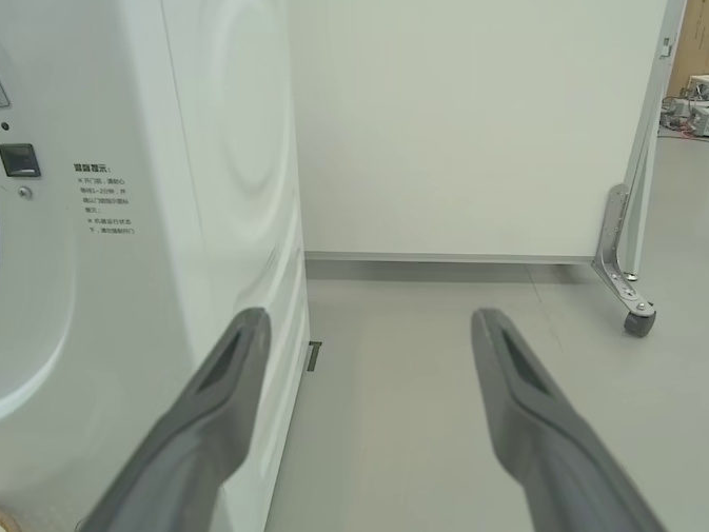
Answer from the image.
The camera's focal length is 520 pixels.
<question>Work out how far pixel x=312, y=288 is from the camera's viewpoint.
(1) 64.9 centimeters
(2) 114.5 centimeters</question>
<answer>2</answer>
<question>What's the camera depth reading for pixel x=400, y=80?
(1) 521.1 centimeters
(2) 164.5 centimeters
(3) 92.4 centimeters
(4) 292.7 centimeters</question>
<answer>3</answer>
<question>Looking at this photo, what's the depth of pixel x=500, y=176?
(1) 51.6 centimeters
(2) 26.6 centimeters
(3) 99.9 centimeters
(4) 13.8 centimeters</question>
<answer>3</answer>
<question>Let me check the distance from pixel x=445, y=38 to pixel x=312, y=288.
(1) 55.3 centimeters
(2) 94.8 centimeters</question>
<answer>1</answer>
